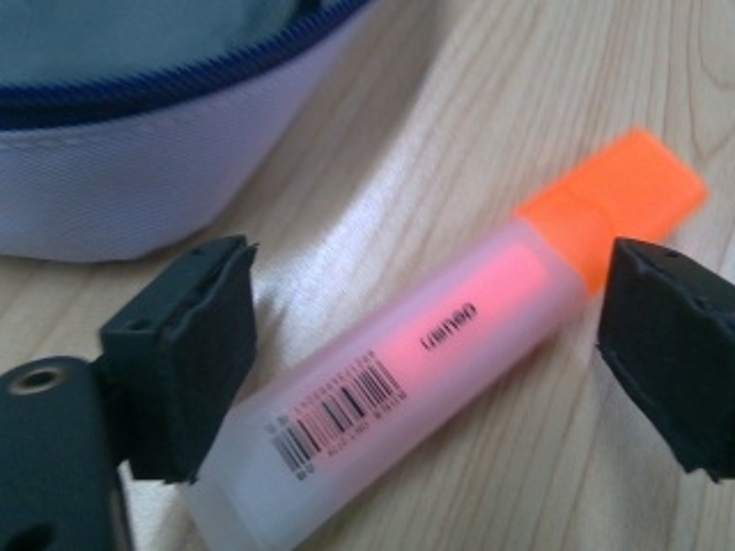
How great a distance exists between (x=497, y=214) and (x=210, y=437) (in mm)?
80

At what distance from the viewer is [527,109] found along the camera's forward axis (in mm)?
132

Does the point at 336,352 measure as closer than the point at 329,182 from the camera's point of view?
Yes

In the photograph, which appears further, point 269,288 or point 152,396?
point 269,288

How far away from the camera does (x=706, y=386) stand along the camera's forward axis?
6.6cm

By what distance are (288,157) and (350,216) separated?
23 millimetres

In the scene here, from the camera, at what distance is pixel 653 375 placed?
0.077m

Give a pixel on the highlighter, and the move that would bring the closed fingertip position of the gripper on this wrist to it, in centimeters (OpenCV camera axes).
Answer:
(428,345), offset (-0.5, 1.1, -1.9)

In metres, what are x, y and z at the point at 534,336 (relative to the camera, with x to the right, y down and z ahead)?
(0.032, 0.012, 0.095)

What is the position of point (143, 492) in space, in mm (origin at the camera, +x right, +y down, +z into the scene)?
(-42, 40, 95)

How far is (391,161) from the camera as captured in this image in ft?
0.409

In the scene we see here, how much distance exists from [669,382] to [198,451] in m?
0.070

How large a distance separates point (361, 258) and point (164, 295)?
5.0 cm

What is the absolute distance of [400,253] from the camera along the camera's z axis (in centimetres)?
11.5

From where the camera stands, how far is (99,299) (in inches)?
4.34

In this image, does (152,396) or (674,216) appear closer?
(152,396)

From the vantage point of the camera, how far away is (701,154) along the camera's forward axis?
0.127m

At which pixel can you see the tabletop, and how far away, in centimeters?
(717,104), 13.4 centimeters

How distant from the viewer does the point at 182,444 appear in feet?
0.220
